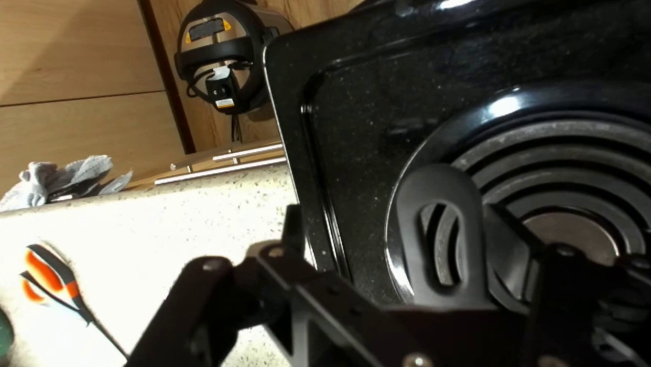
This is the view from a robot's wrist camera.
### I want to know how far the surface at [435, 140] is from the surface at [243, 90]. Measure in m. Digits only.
0.792

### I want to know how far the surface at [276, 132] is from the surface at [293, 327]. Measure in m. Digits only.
1.108

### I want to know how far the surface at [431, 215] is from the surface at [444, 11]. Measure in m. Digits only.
0.105

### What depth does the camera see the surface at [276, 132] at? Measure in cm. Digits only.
118.2

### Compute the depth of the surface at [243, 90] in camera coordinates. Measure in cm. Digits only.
93.1

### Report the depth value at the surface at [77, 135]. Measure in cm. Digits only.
91.5

